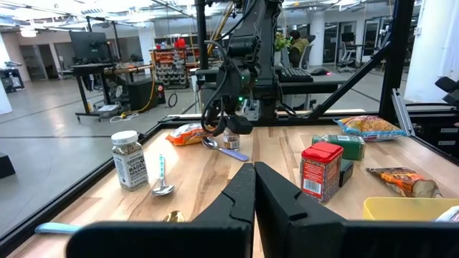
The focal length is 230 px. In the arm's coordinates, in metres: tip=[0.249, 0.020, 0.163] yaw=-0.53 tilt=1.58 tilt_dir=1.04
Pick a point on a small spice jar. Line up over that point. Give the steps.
Small spice jar: at (128, 153)
Where the gripper would land: below the picture
Error right in the picture ~ -0.213 m
Error up in the picture ~ 0.292 m
Picture right, in the arm's axes = (cos(yaw), sin(yaw)) = (cos(-0.53), sin(-0.53)) = (0.863, -0.506)
Picture up, in the arm's axes = (-sin(yaw), cos(yaw)) = (0.506, 0.863)
Move = error right * picture right + error up * picture up = -0.213 * (0.863, -0.506) + 0.292 * (0.506, 0.863) = (-0.036, 0.360) m
Goal = tip + move = (0.249, 0.020) + (-0.036, 0.360) = (0.213, 0.380) m
Distance to move = sqrt((-0.036)**2 + 0.360**2) = 0.362 m
Already lined up (within 0.02 m)? 0.362 >= 0.02, so no
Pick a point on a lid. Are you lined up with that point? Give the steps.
Lid: at (125, 137)
Where the gripper would land: below the picture
Error right in the picture ~ -0.213 m
Error up in the picture ~ 0.296 m
Picture right, in the arm's axes = (cos(yaw), sin(yaw)) = (cos(-0.53), sin(-0.53)) = (0.863, -0.506)
Picture up, in the arm's axes = (-sin(yaw), cos(yaw)) = (0.506, 0.863)
Move = error right * picture right + error up * picture up = -0.213 * (0.863, -0.506) + 0.296 * (0.506, 0.863) = (-0.034, 0.363) m
Goal = tip + move = (0.249, 0.020) + (-0.034, 0.363) = (0.215, 0.383) m
Distance to move = sqrt((-0.034)**2 + 0.363**2) = 0.365 m
Lined up (within 0.02 m)? 0.365 >= 0.02, so no
